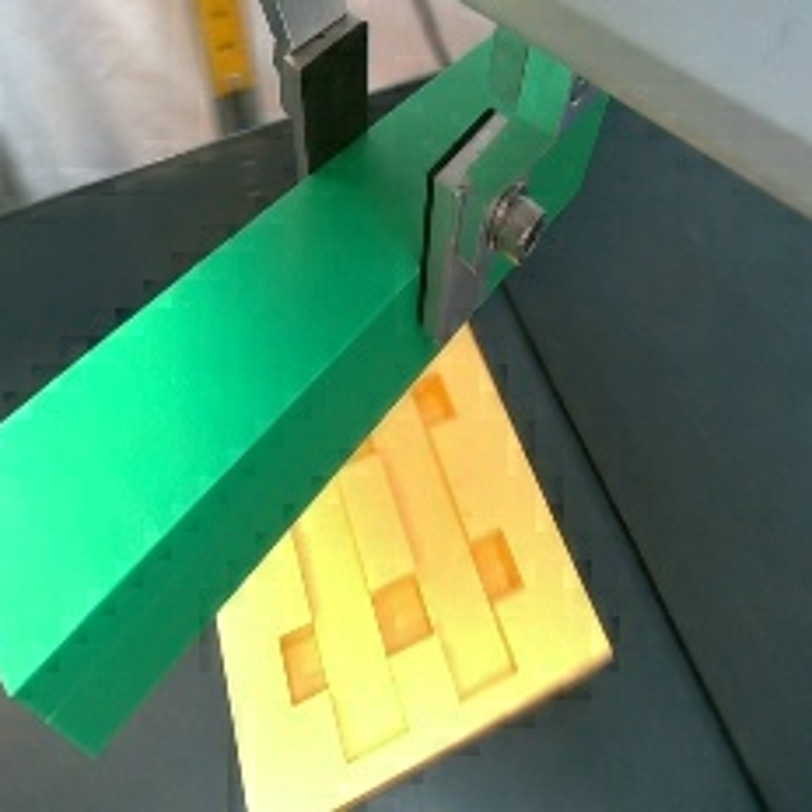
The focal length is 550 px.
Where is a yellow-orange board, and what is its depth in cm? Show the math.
Pixel: (432, 596)
Opposite edges: (227, 667), (539, 494)
Size in the image = sqrt((539 - 227)**2 + (667 - 494)**2) = 357 px
Physical size ~ 22.4 cm
Depth = focal length * physical size / size in the image = 550 * 22.4 / 357 = 34.5 cm
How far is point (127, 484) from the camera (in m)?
0.109
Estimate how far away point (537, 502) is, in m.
0.377
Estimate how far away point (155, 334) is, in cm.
12.8
